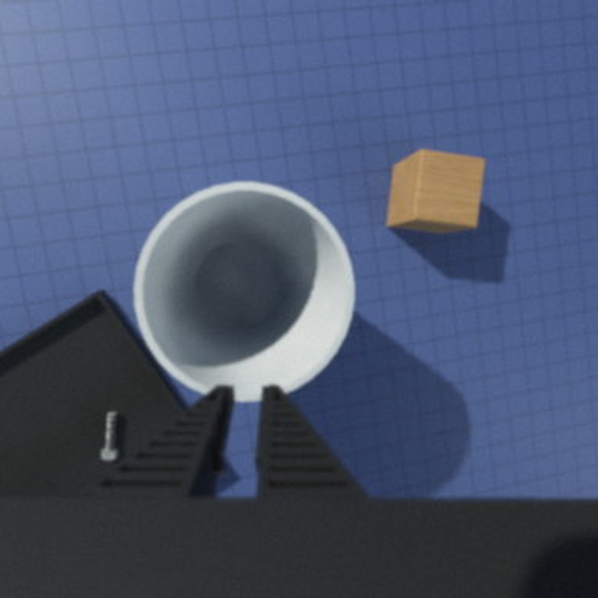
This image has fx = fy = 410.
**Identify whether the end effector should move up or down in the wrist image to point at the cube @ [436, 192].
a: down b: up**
b

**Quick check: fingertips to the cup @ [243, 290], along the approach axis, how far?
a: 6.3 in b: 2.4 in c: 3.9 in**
a

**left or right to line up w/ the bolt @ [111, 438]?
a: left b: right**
a

